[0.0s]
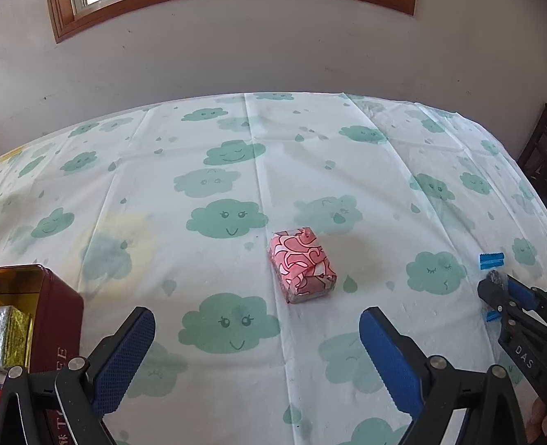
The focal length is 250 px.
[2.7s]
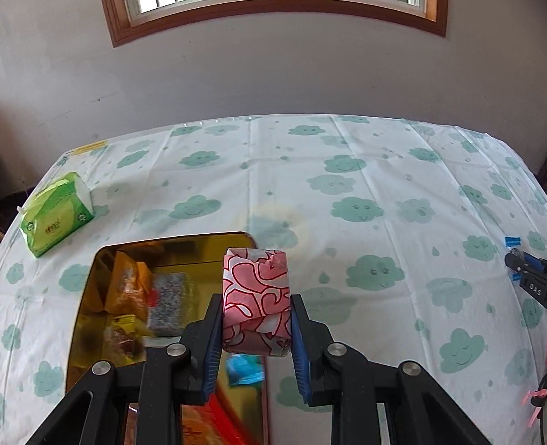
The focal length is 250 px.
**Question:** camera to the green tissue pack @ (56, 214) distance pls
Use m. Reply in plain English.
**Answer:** The camera depth at the green tissue pack @ (56, 214) is 0.280 meters.

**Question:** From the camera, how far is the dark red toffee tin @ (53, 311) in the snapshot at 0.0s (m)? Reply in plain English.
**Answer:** The range from the camera to the dark red toffee tin @ (53, 311) in the snapshot at 0.0s is 0.116 meters.

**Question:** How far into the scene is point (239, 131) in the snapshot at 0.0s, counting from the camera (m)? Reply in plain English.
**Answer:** From where the picture was taken, point (239, 131) in the snapshot at 0.0s is about 0.311 meters away.

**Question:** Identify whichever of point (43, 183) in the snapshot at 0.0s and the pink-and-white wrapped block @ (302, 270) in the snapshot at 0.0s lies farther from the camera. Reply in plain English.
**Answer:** Comparing point (43, 183) in the snapshot at 0.0s with the pink-and-white wrapped block @ (302, 270) in the snapshot at 0.0s, the object at greater depth is point (43, 183) in the snapshot at 0.0s.

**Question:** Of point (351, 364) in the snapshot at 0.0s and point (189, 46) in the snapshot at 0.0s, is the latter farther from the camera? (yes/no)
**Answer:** Yes.

